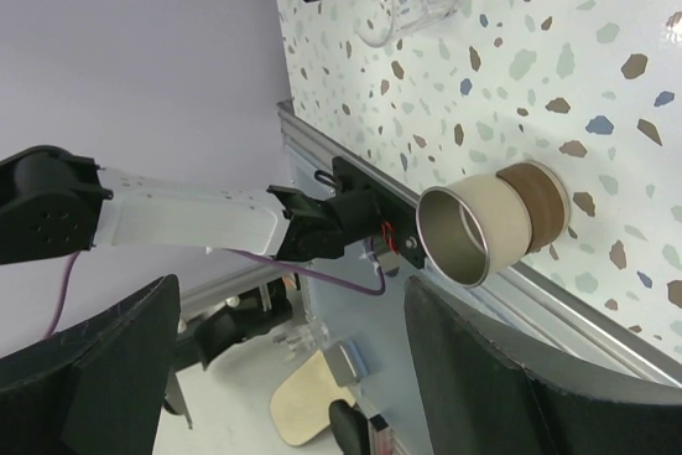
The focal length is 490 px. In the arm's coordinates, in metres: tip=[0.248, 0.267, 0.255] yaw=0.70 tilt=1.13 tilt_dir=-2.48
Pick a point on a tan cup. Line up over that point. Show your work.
Tan cup: at (479, 222)
Where the gripper would land: right of the image
Offset right in the image ≈ -0.063 m
Offset up in the image ≈ -0.114 m
Image right, in the arm's axes = (cos(yaw), sin(yaw)) = (cos(0.70), sin(0.70)) = (0.765, 0.644)
Image up, in the arm's axes = (-sin(yaw), cos(yaw)) = (-0.644, 0.765)
Move = offset right · image right + offset up · image up = -0.063 · (0.765, 0.644) + (-0.114) · (-0.644, 0.765) = (0.025, -0.128) m
Target = tip + move = (0.248, 0.267) + (0.025, -0.128) = (0.273, 0.139) m
Length of the move = √(0.025² + (-0.128)²) = 0.130 m
Lined up before the move (within 0.02 m)? 0.130 ≥ 0.02, so no
